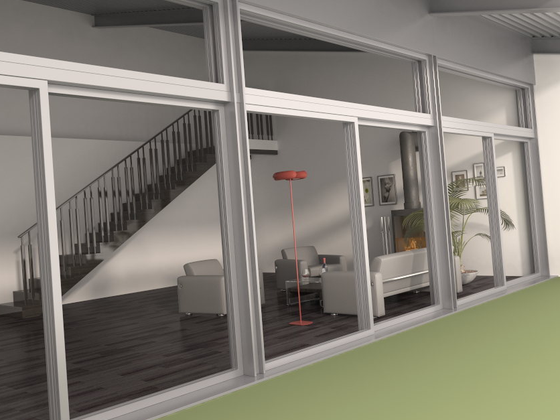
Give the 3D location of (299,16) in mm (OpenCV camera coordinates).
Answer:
(174, -1761, 5376)

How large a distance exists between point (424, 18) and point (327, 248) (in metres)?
6.43

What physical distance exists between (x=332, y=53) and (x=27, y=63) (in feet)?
30.7

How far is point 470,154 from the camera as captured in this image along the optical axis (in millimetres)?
10281

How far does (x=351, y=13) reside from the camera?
595 cm

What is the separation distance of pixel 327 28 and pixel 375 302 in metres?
3.12

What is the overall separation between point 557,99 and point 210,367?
279 inches

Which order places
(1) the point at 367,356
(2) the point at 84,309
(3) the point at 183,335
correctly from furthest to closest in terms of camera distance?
(2) the point at 84,309
(3) the point at 183,335
(1) the point at 367,356

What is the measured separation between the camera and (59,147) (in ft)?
35.4

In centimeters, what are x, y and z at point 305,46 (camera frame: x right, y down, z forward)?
(54, -353, 1276)

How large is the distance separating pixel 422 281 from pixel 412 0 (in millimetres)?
3540

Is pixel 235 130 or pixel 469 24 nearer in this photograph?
pixel 235 130

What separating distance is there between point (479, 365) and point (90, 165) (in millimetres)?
8594

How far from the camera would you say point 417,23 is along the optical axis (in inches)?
271

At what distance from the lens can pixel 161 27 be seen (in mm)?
13297

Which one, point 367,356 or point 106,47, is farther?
point 106,47

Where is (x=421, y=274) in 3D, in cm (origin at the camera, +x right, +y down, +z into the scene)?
(185, 85, 778)

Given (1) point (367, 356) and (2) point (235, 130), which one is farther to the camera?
(1) point (367, 356)

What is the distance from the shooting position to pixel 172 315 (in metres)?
8.34

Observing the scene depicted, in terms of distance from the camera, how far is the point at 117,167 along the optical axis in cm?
1053

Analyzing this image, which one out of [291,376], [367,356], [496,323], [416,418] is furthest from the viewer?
[496,323]

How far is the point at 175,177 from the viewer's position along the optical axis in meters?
11.8

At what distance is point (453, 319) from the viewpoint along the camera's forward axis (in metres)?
6.52
